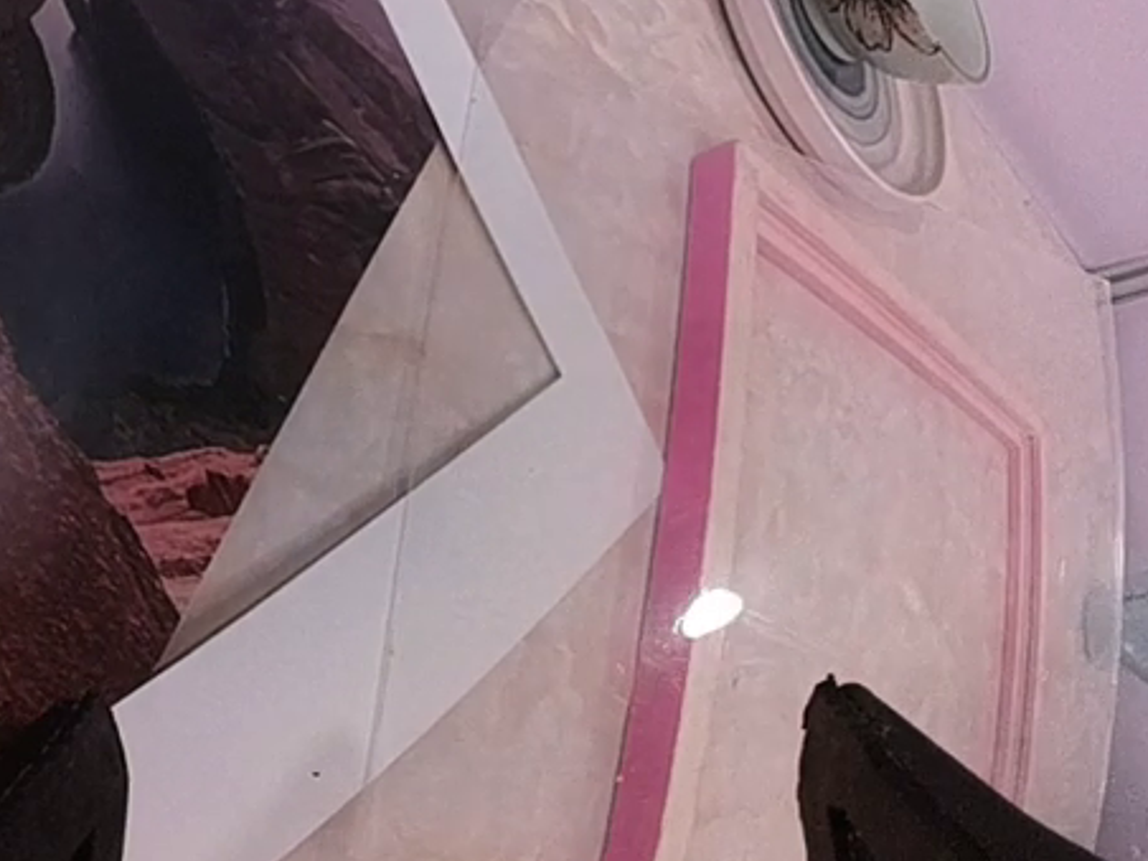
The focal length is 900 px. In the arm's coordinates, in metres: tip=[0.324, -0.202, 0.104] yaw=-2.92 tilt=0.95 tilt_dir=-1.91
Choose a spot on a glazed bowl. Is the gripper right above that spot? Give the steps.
Glazed bowl: pixel (892, 6)
Going straight down, the gripper lands at: (180, 674)
Error right in the picture ≈ 0.255 m
Error up in the picture ≈ 0.235 m
Picture right, in the arm's axes = (cos(yaw), sin(yaw)) = (cos(-2.92), sin(-2.92)) = (-0.976, -0.220)
Picture up, in the arm's axes = (-sin(yaw), cos(yaw)) = (0.220, -0.976)
Move = error right × picture right + error up × picture up = 0.255 × (-0.976, -0.220) + 0.235 × (0.220, -0.976) = (-0.197, -0.285) m
Goal = tip + move = (0.324, -0.202) + (-0.197, -0.285) = (0.127, -0.487) m
Distance to move = √((-0.197)² + (-0.285)²) = 0.346 m
Lined up (within 0.02 m)? 0.346 ≥ 0.02, so no
